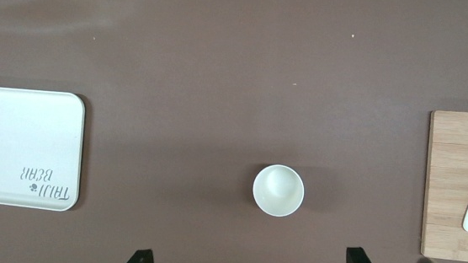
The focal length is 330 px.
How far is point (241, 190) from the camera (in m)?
0.572
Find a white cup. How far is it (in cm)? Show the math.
Location: (278, 187)
Edge pixels: (278, 164), (278, 216)
Span in pixels = 216 - 164 = 52 px
True span ≈ 7.7 cm
Depth = focal length * true span / span in pixels = 330 * 7.7 / 52 = 48.9 cm
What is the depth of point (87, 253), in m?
0.604
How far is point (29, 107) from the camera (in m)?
0.615
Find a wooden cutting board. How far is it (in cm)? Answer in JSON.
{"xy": [459, 133], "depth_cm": 51.5}
